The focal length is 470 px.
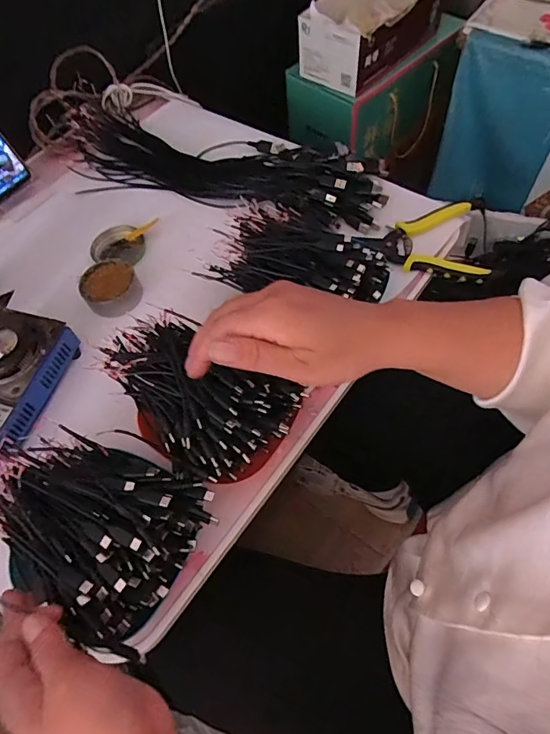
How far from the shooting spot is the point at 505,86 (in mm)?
729

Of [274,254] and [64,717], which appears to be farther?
[274,254]

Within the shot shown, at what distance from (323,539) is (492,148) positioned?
2.516ft

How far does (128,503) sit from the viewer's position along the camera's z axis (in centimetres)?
35.8

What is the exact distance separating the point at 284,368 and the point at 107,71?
2.120 ft

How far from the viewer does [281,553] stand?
89.0 centimetres

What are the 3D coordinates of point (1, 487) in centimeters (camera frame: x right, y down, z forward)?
(-21.9, 9.7, 37.4)

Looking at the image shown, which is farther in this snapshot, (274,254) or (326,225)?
(326,225)

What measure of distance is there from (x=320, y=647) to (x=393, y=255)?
43.3 cm

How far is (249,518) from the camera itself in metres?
0.419

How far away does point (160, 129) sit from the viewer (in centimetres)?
67.9

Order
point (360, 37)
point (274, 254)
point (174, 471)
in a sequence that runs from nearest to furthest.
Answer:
point (174, 471)
point (274, 254)
point (360, 37)

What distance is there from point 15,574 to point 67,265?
0.378 metres

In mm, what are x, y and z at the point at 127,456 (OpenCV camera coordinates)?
(-130, 79, 411)

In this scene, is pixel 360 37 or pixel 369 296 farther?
pixel 360 37

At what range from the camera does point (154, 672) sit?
1.400ft

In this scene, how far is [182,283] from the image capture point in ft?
1.786

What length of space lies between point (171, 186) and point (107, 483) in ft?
1.405

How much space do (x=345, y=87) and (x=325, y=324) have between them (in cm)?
66.3

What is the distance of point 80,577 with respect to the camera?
0.334 m

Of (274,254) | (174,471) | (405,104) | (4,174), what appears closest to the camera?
(174,471)

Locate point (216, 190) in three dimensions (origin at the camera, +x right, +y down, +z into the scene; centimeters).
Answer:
(-7.6, -22.9, 60.7)

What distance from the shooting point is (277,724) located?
0.437 m
